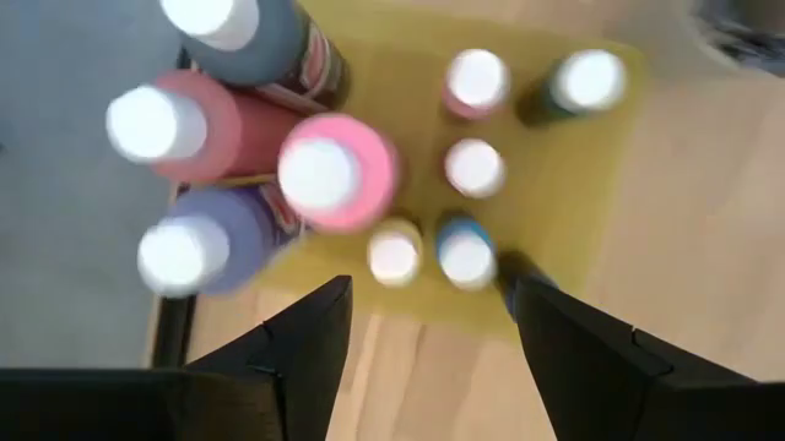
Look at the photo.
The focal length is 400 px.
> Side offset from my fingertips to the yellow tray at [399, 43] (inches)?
0.3 in left.
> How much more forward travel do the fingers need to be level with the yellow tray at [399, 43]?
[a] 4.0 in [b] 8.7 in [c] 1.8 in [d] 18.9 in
[b] 8.7 in
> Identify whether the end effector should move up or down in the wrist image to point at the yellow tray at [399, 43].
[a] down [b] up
[b] up
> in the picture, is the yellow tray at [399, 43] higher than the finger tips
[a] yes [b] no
[a] yes
